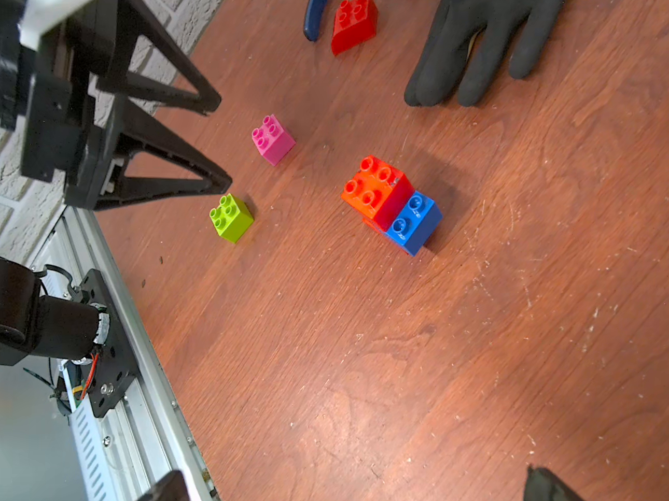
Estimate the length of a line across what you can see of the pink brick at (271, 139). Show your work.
Physical size ≈ 3.5 cm
Endpoints: (261, 127), (284, 155)
Apparent size = √((284 - 261)² + (155 - 127)²) = 36 px
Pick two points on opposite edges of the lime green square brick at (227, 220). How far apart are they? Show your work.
Physical size ≈ 3.6 cm
Endpoints: (218, 232), (244, 202)
Apparent size = √((244 - 218)² + (232 - 202)²) = 40 px
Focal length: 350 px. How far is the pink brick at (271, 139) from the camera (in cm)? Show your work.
Distance from the camera = focal length · physical size / apparent size = 350 · 3.5 / 36 = 34.0 cm
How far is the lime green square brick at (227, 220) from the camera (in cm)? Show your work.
Distance from the camera = focal length · physical size / apparent size = 350 · 3.6 / 40 = 31.5 cm
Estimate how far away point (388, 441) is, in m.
0.224
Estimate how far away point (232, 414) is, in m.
0.296
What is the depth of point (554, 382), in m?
0.188
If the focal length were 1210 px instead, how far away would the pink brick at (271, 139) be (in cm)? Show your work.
Distance from the camera = focal length · physical size / apparent size = 1210 · 3.5 / 36 = 117.6 cm
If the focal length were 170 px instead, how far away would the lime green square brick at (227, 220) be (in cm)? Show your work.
Distance from the camera = focal length · physical size / apparent size = 170 · 3.6 / 40 = 15.3 cm
